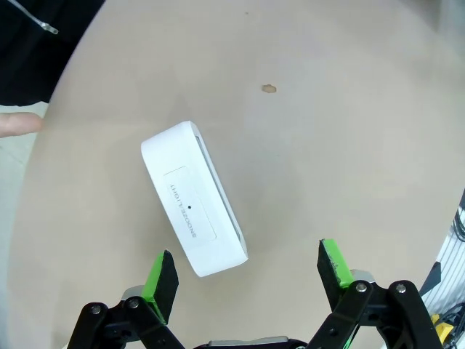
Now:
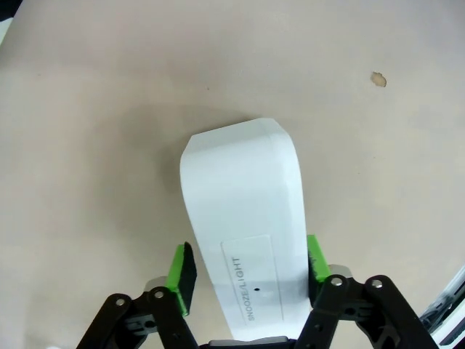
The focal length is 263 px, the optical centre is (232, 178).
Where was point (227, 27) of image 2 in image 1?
[167, 85]
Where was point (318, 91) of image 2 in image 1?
[227, 107]
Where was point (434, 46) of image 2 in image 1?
[315, 51]
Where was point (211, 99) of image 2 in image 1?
[165, 125]
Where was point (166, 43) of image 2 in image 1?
[137, 99]
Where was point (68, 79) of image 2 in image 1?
[88, 126]
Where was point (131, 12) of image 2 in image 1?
[118, 86]
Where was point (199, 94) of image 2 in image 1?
[158, 123]
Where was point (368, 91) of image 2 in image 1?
[262, 98]
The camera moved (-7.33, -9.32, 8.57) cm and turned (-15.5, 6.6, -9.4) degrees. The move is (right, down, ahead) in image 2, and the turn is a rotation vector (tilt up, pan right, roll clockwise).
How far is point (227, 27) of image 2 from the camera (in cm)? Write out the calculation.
Same point in image 1: (167, 85)
Lens distortion: too large to triangulate
Depth by eye ≈ 13.8 cm
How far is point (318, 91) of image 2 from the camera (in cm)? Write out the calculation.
Same point in image 1: (227, 107)
Lens distortion: too large to triangulate
Depth by eye ≈ 16.0 cm
